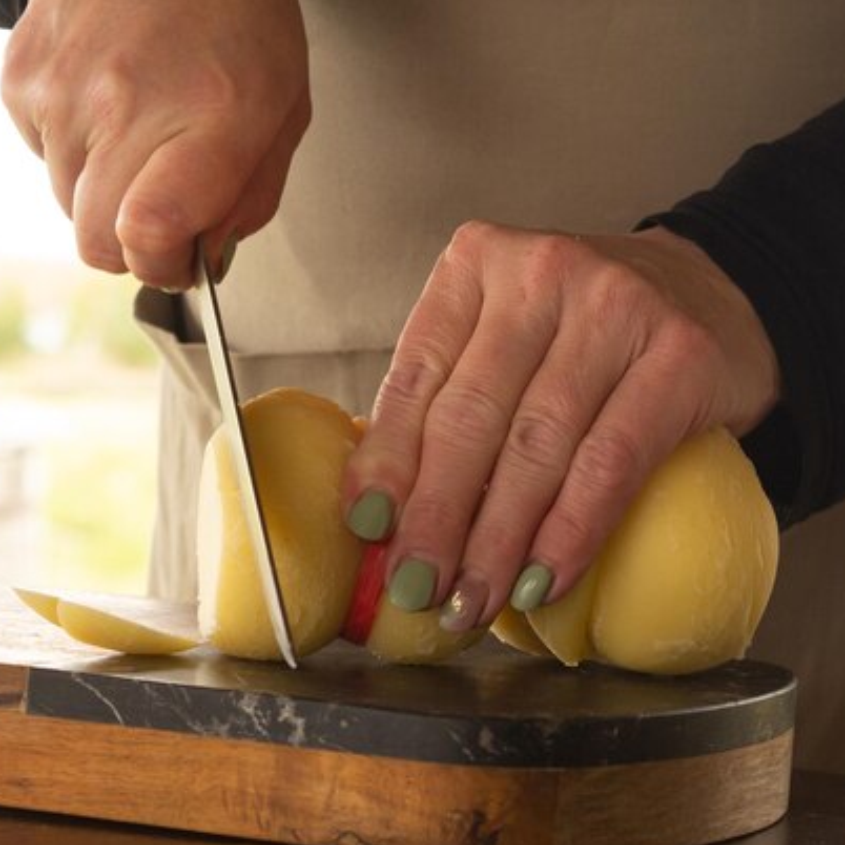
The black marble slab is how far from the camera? 83.6 cm.
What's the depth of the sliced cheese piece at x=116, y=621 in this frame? 89.9 cm.
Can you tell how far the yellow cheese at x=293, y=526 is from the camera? 90.3 cm.
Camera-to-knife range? 88.7 cm.
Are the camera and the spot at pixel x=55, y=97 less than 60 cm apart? No.
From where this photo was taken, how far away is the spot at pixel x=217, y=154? 94.3 cm.
